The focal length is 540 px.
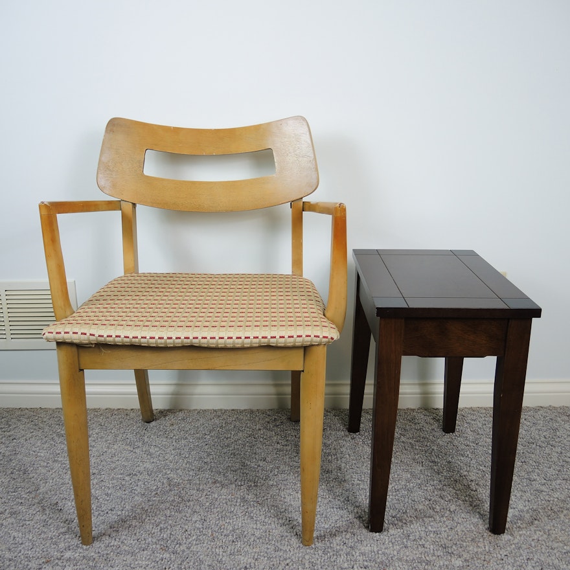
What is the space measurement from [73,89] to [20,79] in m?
0.13

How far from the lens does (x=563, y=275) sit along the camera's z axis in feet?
4.94

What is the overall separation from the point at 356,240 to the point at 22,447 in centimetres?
102

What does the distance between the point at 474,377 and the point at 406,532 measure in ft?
2.05

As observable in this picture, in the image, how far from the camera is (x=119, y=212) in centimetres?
145

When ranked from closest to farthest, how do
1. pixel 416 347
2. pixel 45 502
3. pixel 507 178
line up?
pixel 416 347
pixel 45 502
pixel 507 178

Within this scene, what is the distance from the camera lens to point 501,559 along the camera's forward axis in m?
1.03

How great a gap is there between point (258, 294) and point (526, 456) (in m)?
0.81

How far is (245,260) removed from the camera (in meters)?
1.48

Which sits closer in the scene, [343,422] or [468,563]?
[468,563]

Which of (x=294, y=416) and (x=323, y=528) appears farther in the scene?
(x=294, y=416)

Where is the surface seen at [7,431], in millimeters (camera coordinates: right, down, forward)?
(-745, 394, 1458)

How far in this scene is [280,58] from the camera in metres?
1.33

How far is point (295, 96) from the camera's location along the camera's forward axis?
1.36 m

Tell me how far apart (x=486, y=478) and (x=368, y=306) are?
21.1 inches

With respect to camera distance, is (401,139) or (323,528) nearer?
(323,528)

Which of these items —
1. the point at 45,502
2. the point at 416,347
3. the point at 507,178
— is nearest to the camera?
the point at 416,347

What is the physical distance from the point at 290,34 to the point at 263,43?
7cm

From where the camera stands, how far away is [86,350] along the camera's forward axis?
978 mm

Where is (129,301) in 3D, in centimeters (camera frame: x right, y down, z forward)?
(-31, 3, 106)

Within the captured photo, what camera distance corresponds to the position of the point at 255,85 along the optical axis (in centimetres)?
135

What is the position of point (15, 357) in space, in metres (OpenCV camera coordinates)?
(-0.78, 0.21, 1.57)

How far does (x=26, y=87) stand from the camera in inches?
53.5
